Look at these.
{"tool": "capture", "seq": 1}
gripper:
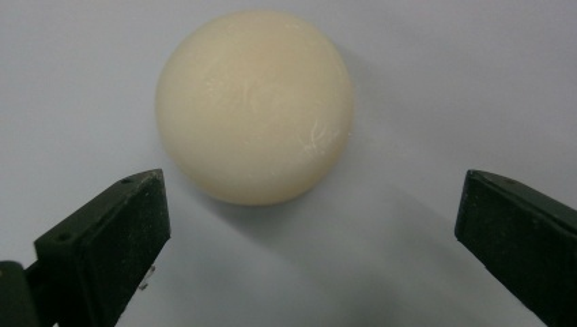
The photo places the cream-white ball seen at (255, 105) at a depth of 8.9 cm.
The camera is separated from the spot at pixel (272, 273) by 11.2 cm.
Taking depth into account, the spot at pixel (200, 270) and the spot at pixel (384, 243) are 7.1 cm apart.
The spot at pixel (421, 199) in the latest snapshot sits 11.5 cm from the camera.
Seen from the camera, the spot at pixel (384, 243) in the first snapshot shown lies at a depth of 11.2 cm.
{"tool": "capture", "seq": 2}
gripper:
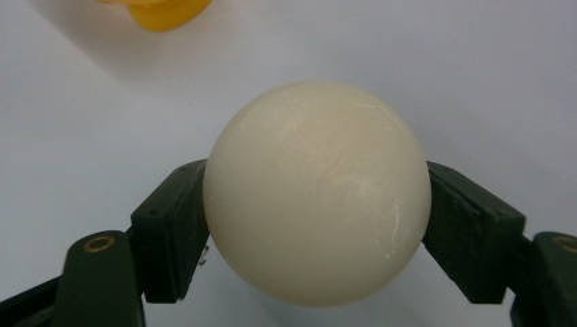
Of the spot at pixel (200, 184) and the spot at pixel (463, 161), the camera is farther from the spot at pixel (463, 161).
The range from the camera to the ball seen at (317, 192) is 7.3 cm.
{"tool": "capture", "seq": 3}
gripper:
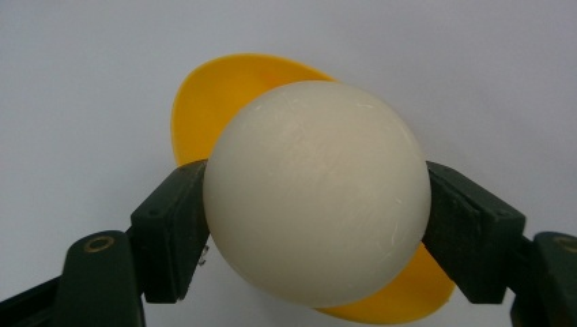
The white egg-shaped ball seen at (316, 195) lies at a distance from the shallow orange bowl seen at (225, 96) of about 7.9 cm.
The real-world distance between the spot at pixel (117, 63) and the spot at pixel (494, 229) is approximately 22.3 cm.
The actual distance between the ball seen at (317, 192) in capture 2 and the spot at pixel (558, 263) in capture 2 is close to 4.9 cm.
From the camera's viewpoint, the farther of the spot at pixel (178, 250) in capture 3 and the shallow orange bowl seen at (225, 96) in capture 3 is the shallow orange bowl seen at (225, 96) in capture 3.
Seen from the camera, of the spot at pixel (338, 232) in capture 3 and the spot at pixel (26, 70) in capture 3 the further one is the spot at pixel (26, 70) in capture 3.
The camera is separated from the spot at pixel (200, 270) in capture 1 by 11.3 cm.
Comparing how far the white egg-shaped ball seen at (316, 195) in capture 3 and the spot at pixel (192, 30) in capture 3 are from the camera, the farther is the spot at pixel (192, 30) in capture 3.
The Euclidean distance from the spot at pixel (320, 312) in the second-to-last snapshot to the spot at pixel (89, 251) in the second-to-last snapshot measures 10.5 cm.
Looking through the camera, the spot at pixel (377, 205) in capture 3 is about 7.4 cm away.
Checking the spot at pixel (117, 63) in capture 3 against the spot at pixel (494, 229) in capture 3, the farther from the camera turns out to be the spot at pixel (117, 63) in capture 3.
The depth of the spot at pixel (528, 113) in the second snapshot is 15.0 cm.
